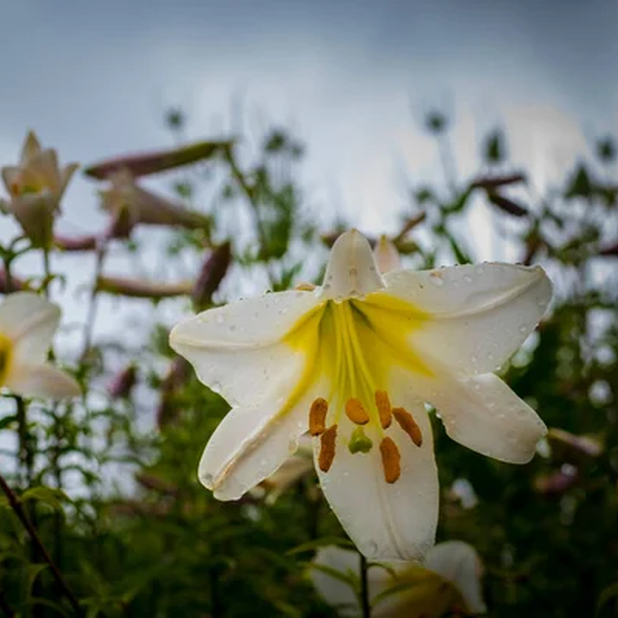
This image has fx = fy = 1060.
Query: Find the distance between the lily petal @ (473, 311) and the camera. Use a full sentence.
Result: The lily petal @ (473, 311) lies at roughly 41.2cm from the camera.
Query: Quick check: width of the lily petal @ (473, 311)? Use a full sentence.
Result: The real-world width of the lily petal @ (473, 311) is close to 4.2cm.
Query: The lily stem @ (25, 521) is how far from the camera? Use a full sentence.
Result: The lily stem @ (25, 521) has a depth from the camera of 40.8cm.
